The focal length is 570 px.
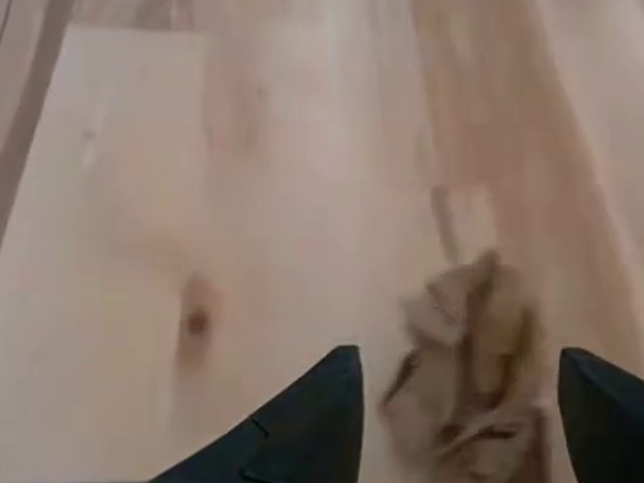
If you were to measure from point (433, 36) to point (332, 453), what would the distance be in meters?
0.182

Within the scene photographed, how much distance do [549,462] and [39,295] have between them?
0.134 m

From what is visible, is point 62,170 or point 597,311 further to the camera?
point 62,170

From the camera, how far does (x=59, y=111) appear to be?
190 mm

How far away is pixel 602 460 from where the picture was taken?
7.7 centimetres

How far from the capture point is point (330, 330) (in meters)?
0.150

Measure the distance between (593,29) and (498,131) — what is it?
79 mm

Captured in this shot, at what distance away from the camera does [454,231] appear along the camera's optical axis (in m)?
0.169

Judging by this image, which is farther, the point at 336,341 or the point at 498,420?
the point at 336,341

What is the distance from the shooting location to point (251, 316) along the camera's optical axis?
15.2cm

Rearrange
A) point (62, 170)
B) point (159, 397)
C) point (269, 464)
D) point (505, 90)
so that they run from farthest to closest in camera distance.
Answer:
1. point (505, 90)
2. point (62, 170)
3. point (159, 397)
4. point (269, 464)

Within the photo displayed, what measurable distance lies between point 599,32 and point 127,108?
0.182 m

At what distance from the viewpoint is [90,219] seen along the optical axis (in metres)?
0.168

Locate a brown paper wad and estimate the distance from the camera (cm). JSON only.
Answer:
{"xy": [468, 408], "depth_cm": 12.1}

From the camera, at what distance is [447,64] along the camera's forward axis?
8.29 inches

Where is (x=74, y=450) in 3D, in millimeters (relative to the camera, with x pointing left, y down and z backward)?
(54, 46, -133)

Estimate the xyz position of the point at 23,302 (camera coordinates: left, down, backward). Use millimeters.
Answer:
(73, 15, -154)

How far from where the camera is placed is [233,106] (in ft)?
0.637
